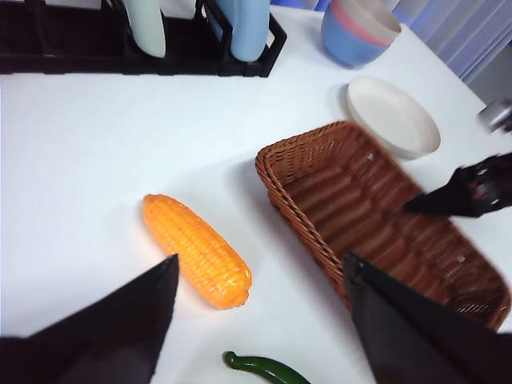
Input: How far in front of the end effector tip, along its axis, is the corn at pixel 196,250? I need it in centimeters.
Output: 17.3 cm
Input: quick check: the corn at pixel 196,250 left or right of the tool tip
Output: left
